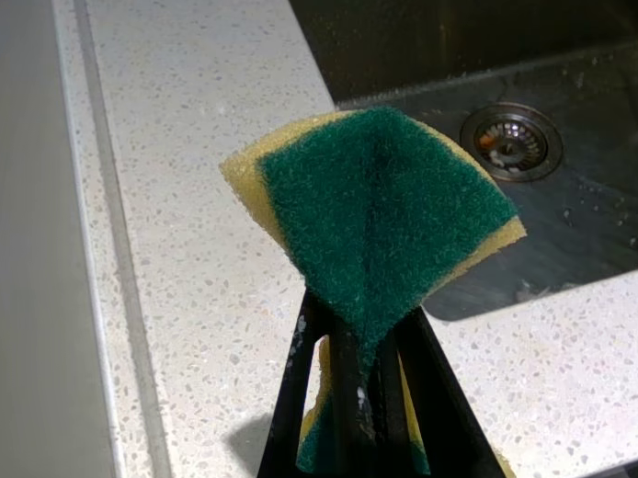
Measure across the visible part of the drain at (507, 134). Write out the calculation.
Real size ≈ 11.2 cm
Edges: (482, 108), (546, 174)
Size in pixels = sqrt((546 - 482)^2 + (174 - 108)^2) = 92 px
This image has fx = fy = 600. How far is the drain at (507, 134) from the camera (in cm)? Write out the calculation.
Depth = focal length * real size / size in pixels = 600 * 11.2 / 92 = 73.0 cm
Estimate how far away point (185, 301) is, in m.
0.34
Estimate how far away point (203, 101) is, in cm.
41.9
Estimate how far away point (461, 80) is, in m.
0.73
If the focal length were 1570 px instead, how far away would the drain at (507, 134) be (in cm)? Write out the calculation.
Depth = focal length * real size / size in pixels = 1570 * 11.2 / 92 = 191.1 cm
